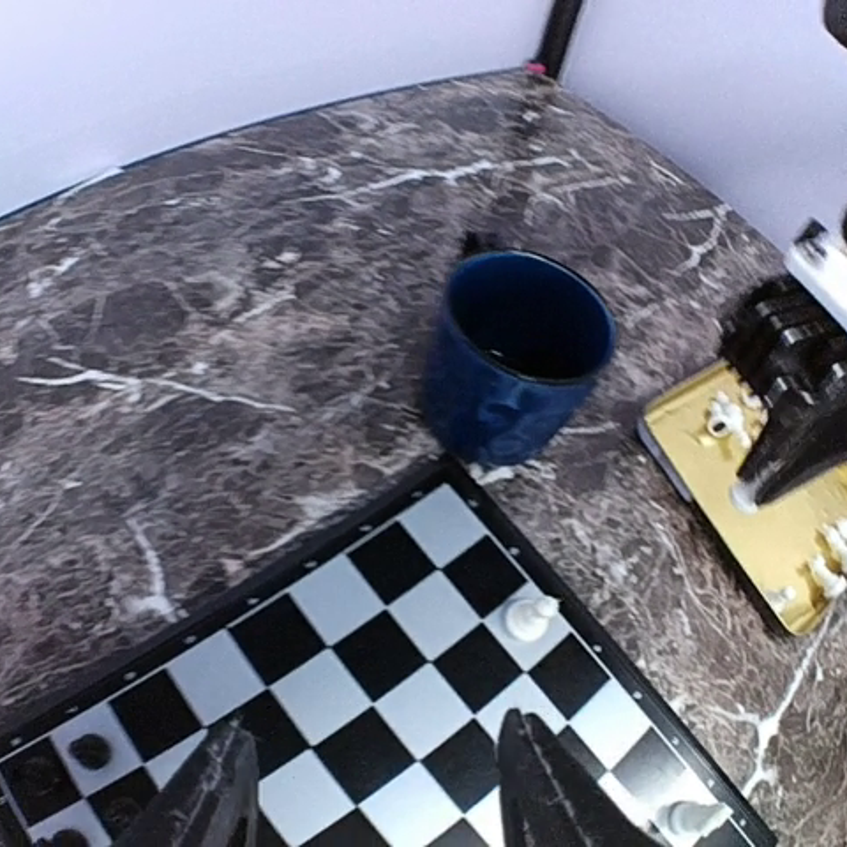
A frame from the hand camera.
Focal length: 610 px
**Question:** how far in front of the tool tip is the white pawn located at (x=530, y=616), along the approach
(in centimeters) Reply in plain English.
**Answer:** The white pawn located at (x=530, y=616) lies ahead of the gripper tips, along the gripper axis, by 13.7cm.

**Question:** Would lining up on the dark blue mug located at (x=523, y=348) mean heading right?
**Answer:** yes

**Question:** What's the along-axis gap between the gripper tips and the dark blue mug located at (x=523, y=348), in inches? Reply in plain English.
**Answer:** To be level with the dark blue mug located at (x=523, y=348), the gripper must still advance 10.7in.

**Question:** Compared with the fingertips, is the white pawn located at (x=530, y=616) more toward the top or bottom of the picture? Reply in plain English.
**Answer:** The white pawn located at (x=530, y=616) is closer to the top edge than the fingertips.

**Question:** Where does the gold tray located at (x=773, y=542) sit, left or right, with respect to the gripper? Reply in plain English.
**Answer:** From the hand's current position, the gold tray located at (x=773, y=542) is to the right.

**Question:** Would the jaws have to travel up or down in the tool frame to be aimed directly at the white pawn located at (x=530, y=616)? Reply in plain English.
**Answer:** To aim directly at the white pawn located at (x=530, y=616), the end effector must shift, in its own frame, down.

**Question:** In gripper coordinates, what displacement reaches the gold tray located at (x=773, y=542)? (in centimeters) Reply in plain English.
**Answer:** In the end effector's own frame, reaching the gold tray located at (x=773, y=542) takes a move of 25.2cm right, 10.8cm down and 19.7cm forward.

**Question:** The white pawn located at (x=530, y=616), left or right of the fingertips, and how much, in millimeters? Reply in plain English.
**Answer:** Centering the tool tip on the white pawn located at (x=530, y=616) calls for a sideways translation of 71mm right.

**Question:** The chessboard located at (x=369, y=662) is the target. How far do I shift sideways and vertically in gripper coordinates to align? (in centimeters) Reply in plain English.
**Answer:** To line the gripper up with the chessboard located at (x=369, y=662) in its own frame, it should move 0.1cm left and 10.8cm down.

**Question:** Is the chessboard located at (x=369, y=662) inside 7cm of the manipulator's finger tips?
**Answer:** no

